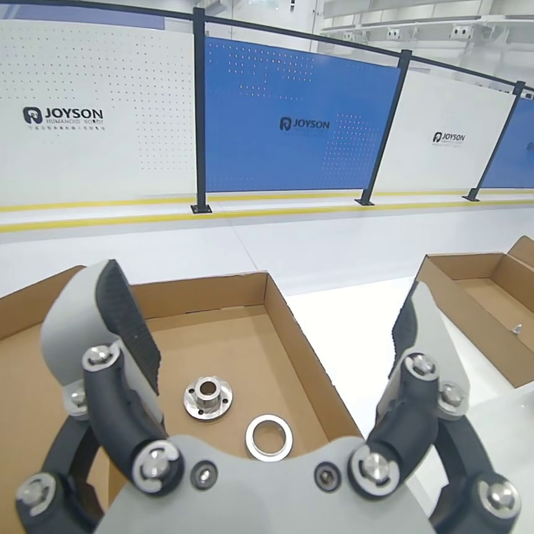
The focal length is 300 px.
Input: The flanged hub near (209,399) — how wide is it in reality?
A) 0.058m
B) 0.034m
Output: A
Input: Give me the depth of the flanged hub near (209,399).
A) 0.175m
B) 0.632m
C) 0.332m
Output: C
